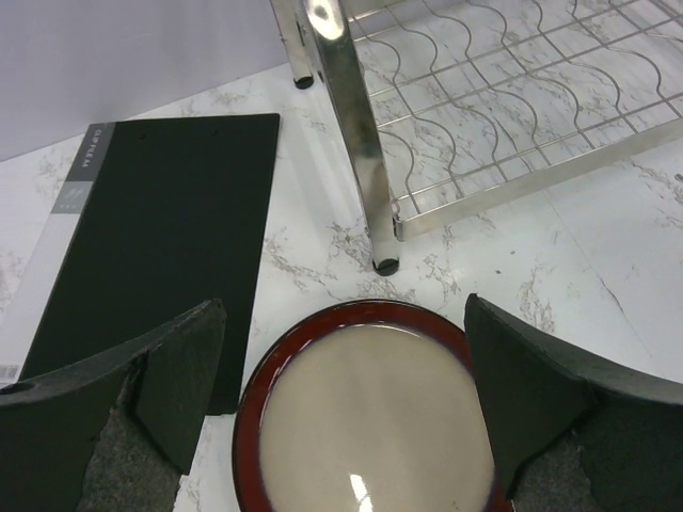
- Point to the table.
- <310, 256>
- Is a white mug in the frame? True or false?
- false
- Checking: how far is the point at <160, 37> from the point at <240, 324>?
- 32.3 centimetres
